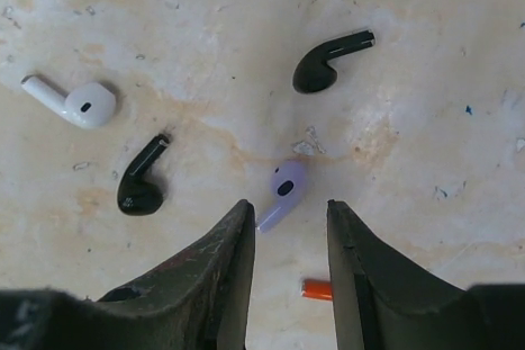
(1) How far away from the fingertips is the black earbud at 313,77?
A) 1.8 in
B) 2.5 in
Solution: A) 1.8 in
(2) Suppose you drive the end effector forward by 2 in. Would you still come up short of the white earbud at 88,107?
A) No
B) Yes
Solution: A) No
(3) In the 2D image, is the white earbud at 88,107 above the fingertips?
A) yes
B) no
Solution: A) yes
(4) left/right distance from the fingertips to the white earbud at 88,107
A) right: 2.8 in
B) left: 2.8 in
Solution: B) left: 2.8 in
